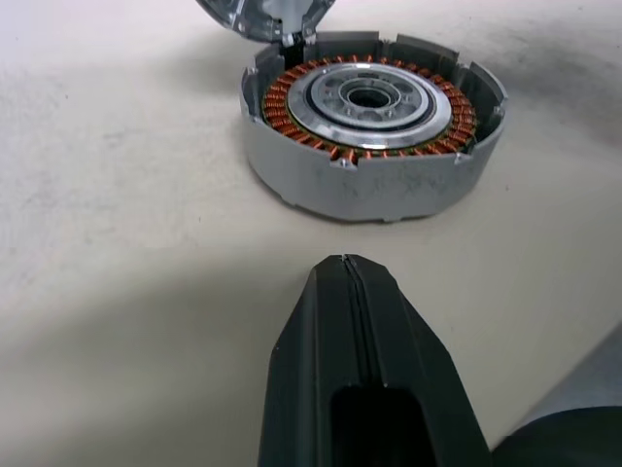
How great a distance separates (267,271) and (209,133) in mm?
79

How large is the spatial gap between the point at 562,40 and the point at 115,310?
0.935 feet

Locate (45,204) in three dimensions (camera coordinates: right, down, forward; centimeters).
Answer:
(-9.5, -1.1, 13.6)

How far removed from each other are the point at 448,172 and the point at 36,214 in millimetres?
139

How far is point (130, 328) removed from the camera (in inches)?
4.14

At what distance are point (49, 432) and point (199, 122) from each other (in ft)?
0.42

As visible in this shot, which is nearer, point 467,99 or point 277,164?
point 277,164

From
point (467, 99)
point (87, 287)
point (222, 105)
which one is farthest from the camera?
point (222, 105)

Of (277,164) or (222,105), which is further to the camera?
(222,105)

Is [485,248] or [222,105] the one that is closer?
[485,248]

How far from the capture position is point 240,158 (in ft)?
0.51

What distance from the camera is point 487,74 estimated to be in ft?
0.47

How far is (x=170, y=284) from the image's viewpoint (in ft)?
0.38

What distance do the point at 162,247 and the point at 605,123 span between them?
0.655 ft

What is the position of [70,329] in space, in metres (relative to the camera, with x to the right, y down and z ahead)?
(-0.066, 0.026, 0.105)

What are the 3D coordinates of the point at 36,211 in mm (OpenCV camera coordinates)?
(-96, -8, 133)

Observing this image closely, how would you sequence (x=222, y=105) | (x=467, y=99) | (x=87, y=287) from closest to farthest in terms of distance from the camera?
(x=87, y=287) → (x=467, y=99) → (x=222, y=105)

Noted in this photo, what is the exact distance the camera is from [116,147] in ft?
0.52

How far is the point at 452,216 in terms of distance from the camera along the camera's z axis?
0.14 metres

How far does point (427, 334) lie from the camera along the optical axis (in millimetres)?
70

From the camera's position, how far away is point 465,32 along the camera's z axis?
239mm

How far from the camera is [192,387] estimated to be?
0.311 feet

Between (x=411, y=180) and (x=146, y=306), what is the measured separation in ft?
0.28
